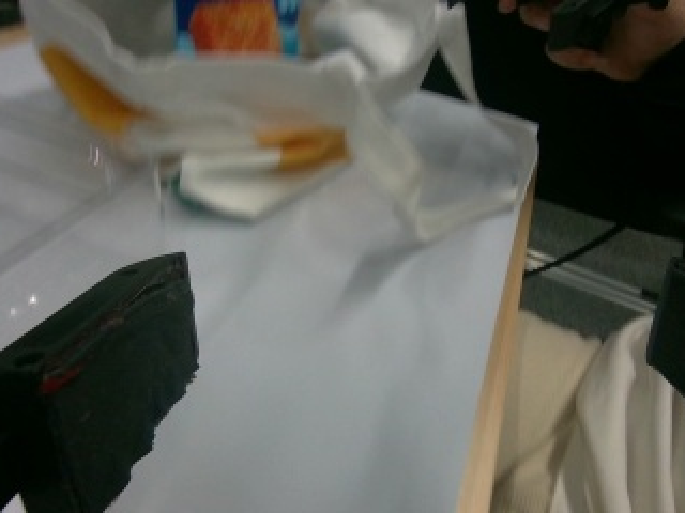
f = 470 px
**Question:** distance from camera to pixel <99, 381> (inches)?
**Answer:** approx. 2.6 inches

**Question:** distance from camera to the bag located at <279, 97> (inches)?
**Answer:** approx. 11.4 inches

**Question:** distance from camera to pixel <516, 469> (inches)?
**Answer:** approx. 11.2 inches

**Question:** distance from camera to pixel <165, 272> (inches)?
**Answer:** approx. 3.2 inches

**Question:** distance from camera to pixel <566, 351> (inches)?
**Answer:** approx. 14.0 inches

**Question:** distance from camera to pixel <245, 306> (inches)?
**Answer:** approx. 10.3 inches

